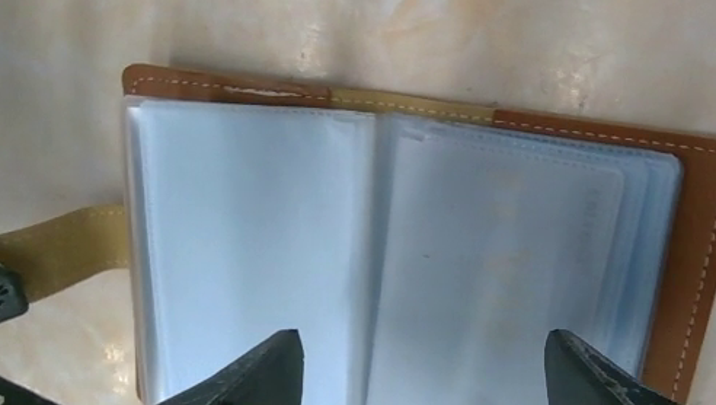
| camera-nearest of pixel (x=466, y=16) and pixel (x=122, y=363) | pixel (x=466, y=16) |
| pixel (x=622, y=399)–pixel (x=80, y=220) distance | 172 millimetres |
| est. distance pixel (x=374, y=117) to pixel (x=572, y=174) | 49 millimetres |
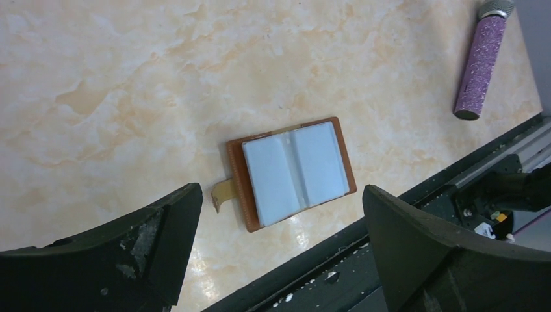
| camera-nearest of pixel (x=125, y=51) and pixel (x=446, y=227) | pixel (x=446, y=227) |
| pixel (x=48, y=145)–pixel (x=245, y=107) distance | 191 millimetres |
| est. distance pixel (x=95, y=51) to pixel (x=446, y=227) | 319 millimetres |
